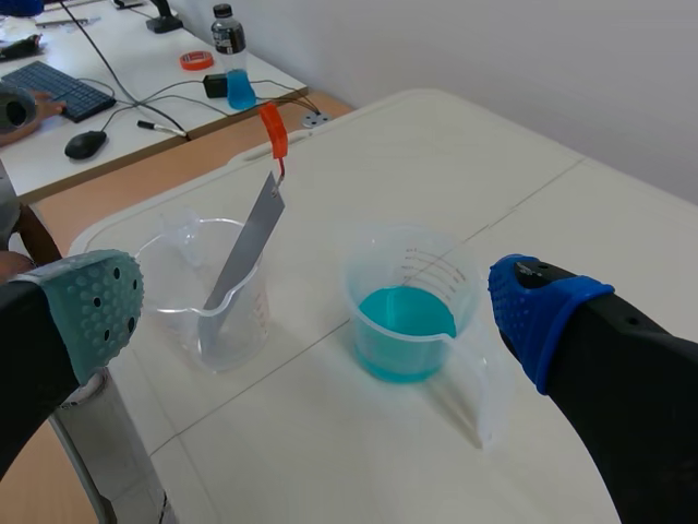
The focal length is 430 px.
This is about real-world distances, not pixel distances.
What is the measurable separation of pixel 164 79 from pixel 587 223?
44.15 inches

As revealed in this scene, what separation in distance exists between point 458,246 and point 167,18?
4.930 ft

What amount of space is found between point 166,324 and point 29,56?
1.452m

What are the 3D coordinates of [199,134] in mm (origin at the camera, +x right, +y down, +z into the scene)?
(-356, -284, 968)

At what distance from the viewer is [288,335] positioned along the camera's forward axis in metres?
0.351

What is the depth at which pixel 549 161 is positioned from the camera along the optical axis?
0.504 metres

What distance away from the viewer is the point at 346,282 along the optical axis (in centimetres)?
29.7

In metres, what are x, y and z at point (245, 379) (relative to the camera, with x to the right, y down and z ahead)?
(-0.084, 0.091, 0.325)

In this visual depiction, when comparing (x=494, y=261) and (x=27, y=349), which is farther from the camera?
(x=494, y=261)

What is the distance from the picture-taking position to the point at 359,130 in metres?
0.557

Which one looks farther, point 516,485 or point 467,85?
point 467,85

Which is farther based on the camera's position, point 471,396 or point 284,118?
point 284,118

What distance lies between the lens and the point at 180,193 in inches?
18.50

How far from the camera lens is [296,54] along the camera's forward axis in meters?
1.105

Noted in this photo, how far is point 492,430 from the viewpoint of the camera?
0.967 ft

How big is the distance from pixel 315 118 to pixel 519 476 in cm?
89.1

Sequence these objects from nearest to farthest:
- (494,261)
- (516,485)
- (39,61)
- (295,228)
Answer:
(516,485), (494,261), (295,228), (39,61)

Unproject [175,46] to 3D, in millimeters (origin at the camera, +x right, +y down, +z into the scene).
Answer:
(-552, -651, 1290)

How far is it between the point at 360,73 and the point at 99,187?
60.0 cm

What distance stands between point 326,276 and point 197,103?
84.2 centimetres

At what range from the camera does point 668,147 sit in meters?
0.567

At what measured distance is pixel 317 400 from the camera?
0.313 m

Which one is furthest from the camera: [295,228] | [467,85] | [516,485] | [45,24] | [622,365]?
[45,24]
